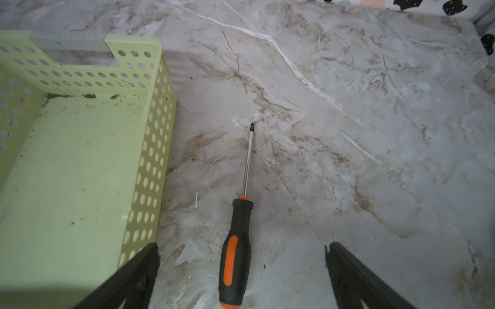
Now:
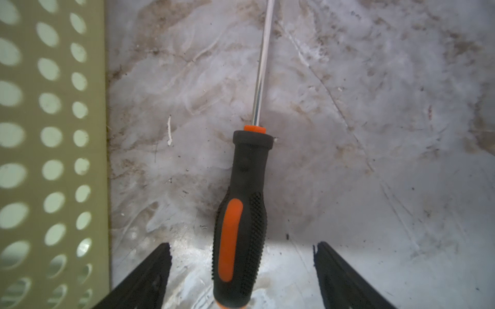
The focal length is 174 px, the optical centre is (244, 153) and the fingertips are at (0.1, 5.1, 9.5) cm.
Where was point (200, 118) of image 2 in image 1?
[214, 193]
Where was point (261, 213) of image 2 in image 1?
[247, 243]
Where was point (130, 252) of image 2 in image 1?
[162, 282]
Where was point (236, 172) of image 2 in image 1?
[233, 222]
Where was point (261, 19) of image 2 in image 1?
[246, 145]
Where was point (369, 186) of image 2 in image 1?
[308, 231]
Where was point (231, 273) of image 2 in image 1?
[231, 279]
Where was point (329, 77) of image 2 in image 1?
[280, 172]
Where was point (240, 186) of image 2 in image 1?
[236, 228]
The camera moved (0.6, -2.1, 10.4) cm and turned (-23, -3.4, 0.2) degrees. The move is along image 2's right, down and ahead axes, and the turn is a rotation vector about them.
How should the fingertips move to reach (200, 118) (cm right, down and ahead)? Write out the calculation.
In image 1: (214, 193)
Lens distortion: small
Without the rotation = (214, 193) rotated by (23, 3.4, -0.2) degrees = (225, 122)
Shift in x = 225 - 200 = 25 px
Pixels from centre = 225 - 244 = -19 px
Depth = (focal length × move right - pixels from centre × move ahead) / shift = (174 × 0.6 - (-19) × 10.4) / 25 = (104.4 - (-197.6)) / 25 = 302 / 25 = 12.1 cm
Right of the camera = (x - centre x) × depth / focal length = (200 - 244) × 12.1 / 174 = -3.1 cm
Down from the camera = (y - centre y) × depth / focal length = (118 - 153) × 12.1 / 174 = -2.4 cm
From the fingertips = (right, down, depth) - fingertips = (-3.1, -2.4, 12.1) - (0.1, 5.1, 9.5) = (-3.2, -7.5, 2.6) cm
Between the fingers? no
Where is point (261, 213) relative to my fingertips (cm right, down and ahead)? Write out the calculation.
In image 1: (247, 243)
Lens distortion: small, but non-square pixels can throw off triangulation
Depth ≈ 9.8 cm
Right of the camera ≈ 1.0 cm
Down from the camera ≈ 3.1 cm
From the fingertips = (right, down, depth) - fingertips = (1.0, 3.1, 9.8) - (0.1, 5.1, 9.5) = (0.9, -2.0, 0.3) cm
Between the fingers? maybe
